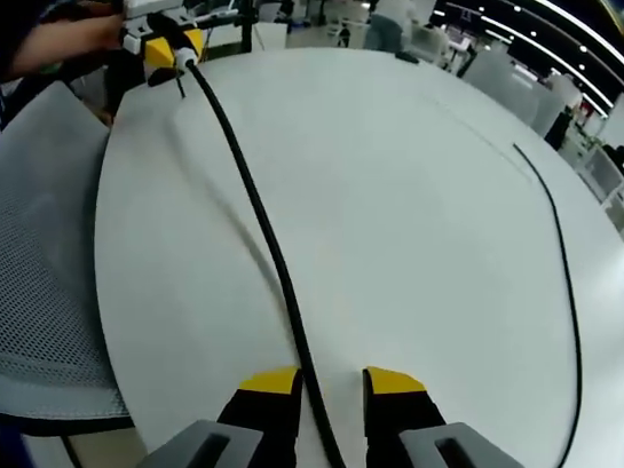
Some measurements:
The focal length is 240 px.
[request] How far is the spot at (278, 113) from where the picture was taken?
[reply] 28.9 centimetres
[request] Distance of the spot at (460, 350) from the lens?
[reply] 12.7 centimetres
[request] Let me know the depth of the spot at (164, 422).
[reply] 8.8 centimetres
[request] Which is further into the scene, the spot at (506, 287) or the spot at (163, 98)?
[reply] the spot at (163, 98)
[request] What's the range from the camera to the spot at (195, 209)?
[reply] 18.2 centimetres
[request] Kindly provide the distance between the spot at (278, 113) and the spot at (506, 287).
[reply] 32.3 centimetres
[request] Estimate the real-world distance between the spot at (164, 422) and the spot at (460, 350).
[reply] 19.5 centimetres
